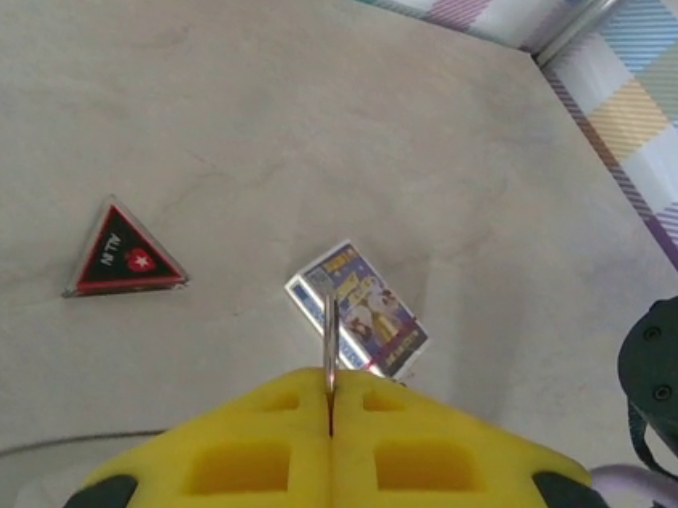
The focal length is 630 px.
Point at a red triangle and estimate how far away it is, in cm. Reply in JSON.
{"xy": [126, 261], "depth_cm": 34.2}
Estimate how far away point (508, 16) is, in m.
0.90
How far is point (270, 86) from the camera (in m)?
0.53
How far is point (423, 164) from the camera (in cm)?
57.9
